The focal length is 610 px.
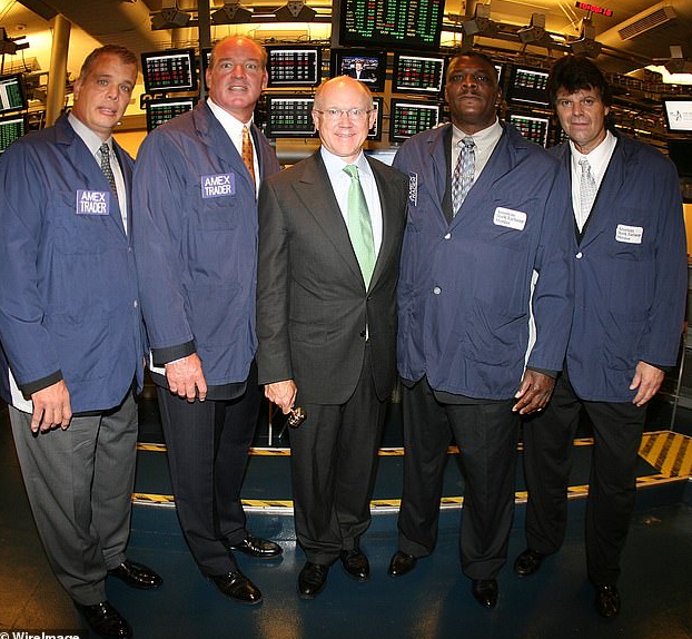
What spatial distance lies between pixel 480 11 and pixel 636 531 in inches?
176

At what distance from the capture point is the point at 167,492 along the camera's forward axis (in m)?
2.96

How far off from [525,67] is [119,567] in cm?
540

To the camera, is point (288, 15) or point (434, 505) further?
point (288, 15)

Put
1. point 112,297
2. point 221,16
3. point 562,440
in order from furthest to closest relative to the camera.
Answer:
point 221,16
point 562,440
point 112,297

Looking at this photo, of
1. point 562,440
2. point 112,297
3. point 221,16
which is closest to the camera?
point 112,297

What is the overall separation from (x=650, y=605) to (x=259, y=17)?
17.1 feet

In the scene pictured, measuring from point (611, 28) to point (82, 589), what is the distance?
10.6m

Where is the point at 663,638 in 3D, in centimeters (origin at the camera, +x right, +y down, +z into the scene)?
(117, 117, 225)

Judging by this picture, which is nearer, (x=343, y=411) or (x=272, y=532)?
(x=343, y=411)

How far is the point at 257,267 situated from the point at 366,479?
3.12 feet

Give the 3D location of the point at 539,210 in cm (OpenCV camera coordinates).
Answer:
(67, -38, 214)

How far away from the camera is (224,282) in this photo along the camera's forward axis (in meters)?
2.10

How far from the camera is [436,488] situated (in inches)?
98.2

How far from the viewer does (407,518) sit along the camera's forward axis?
2.58 m

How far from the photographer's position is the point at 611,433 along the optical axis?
2.31 meters

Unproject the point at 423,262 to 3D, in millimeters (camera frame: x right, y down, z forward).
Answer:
(282, -209, 2233)

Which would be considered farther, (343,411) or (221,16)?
(221,16)

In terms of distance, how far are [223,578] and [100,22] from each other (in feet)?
25.4

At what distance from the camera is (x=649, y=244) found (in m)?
2.20

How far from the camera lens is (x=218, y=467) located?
8.22 ft

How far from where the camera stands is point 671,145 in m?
6.58

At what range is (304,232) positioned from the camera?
6.83 ft
